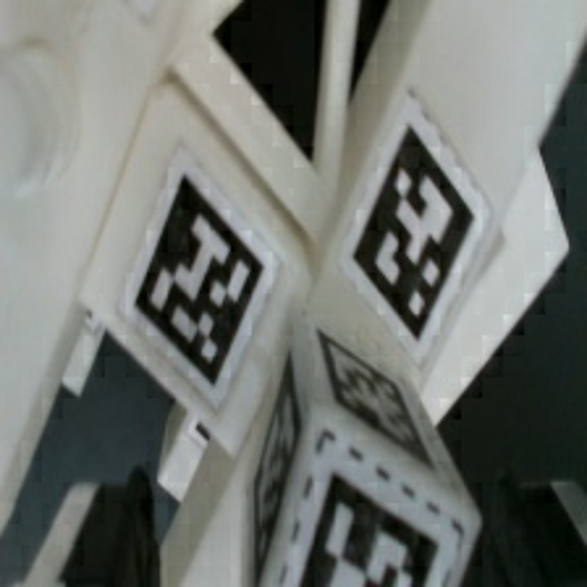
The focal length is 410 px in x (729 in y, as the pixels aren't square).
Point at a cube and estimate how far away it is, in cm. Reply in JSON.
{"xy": [352, 483], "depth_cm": 6.9}
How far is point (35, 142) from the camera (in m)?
0.08
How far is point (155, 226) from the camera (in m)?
0.09
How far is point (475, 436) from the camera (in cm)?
22.0
